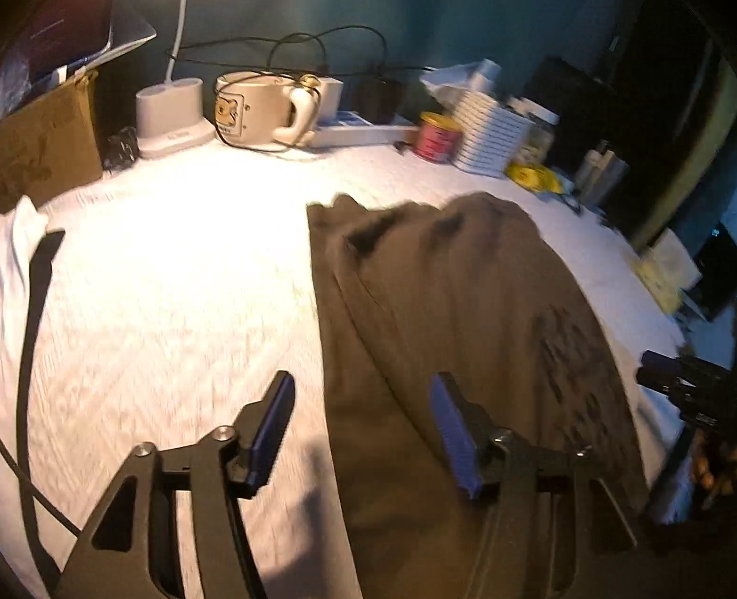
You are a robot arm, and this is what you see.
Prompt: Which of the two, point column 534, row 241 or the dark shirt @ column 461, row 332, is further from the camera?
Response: point column 534, row 241

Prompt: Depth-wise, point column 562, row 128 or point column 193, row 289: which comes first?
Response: point column 193, row 289

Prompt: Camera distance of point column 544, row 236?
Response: about 328 millimetres

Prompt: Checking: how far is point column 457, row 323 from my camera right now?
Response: about 171 millimetres

